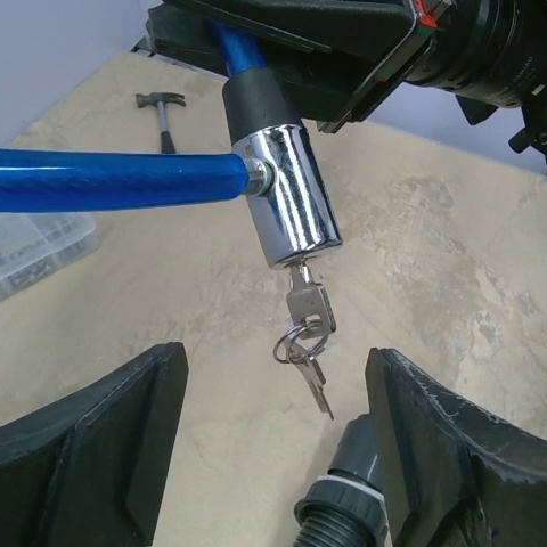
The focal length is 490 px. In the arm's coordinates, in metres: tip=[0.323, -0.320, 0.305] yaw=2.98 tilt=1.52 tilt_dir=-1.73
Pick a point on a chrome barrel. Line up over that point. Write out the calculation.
Chrome barrel: pixel (287, 205)
Spot straight below the gripper: (268, 544)
Offset right in the image: about 0.001 m
Offset up in the image: about 0.034 m
Image right, in the arm's axes = (cos(yaw), sin(yaw)) = (cos(2.98), sin(2.98)) = (-0.987, 0.161)
Image up, in the arm's axes = (-sin(yaw), cos(yaw)) = (-0.161, -0.987)
Move = offset right * image right + offset up * image up = 0.001 * (-0.987, 0.161) + 0.034 * (-0.161, -0.987) = (-0.006, -0.033) m
Goal = tip + move = (0.323, -0.320) + (-0.006, -0.033) = (0.317, -0.353) m
Distance to move = sqrt((-0.006)^2 + (-0.033)^2) = 0.034 m
Lined up before moving (within 0.02 m)? 0.034 >= 0.02, so no
